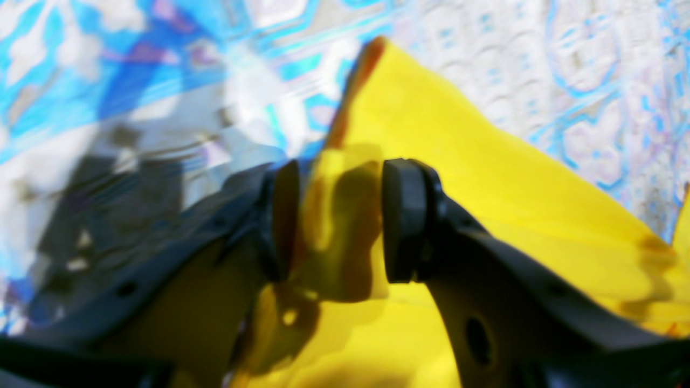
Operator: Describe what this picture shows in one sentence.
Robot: Two dark gripper fingers reach toward a folded piece of yellow cloth lying on a blue and white patterned surface.
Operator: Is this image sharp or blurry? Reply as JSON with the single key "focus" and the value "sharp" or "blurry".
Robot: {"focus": "blurry"}
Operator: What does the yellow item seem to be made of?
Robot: It seems to be made of soft fabric.
Operator: Which one is closer to the lens, the spot at column 457, row 161 or pixel column 503, row 110, in this image?
Robot: the spot at column 457, row 161
